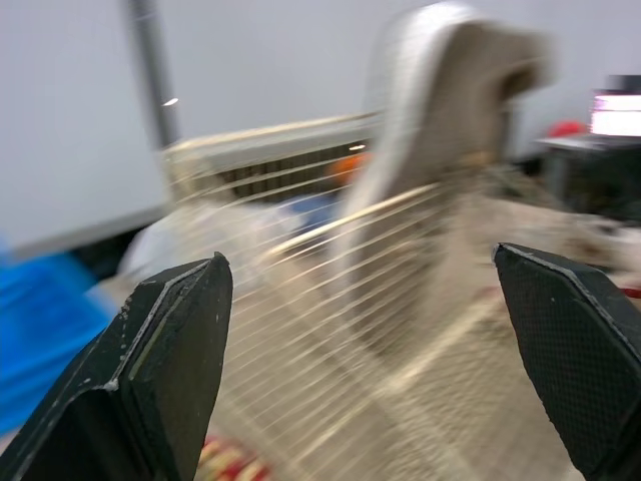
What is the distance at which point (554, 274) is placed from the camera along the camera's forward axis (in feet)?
0.249

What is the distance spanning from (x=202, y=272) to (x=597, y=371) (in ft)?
0.241

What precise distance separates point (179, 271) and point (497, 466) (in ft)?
0.952

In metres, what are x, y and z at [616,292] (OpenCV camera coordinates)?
(0.052, 0.010, 0.069)

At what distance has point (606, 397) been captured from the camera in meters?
0.060

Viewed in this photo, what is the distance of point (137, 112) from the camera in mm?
663

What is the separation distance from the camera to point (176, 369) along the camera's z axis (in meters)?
0.064

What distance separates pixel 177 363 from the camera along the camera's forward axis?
6.4cm

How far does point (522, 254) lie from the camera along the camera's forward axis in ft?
0.291

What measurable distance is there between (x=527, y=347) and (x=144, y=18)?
0.734 meters

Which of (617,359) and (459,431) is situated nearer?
(617,359)

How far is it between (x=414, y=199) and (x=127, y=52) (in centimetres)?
59.7

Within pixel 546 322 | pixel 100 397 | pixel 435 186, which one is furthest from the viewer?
pixel 435 186

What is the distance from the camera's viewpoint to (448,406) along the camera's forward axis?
31.7 cm

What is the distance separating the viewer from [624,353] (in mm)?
60

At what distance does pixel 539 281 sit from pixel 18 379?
0.396 metres

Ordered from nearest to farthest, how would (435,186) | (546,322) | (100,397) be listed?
1. (100,397)
2. (546,322)
3. (435,186)

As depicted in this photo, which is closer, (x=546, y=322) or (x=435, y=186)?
(x=546, y=322)

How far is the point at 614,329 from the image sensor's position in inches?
2.38

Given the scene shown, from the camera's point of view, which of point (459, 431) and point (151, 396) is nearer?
point (151, 396)

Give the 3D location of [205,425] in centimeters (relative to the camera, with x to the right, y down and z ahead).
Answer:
(-2.3, 3.7, 7.7)

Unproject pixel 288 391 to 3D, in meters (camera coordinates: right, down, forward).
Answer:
(-0.029, 0.134, 0.343)
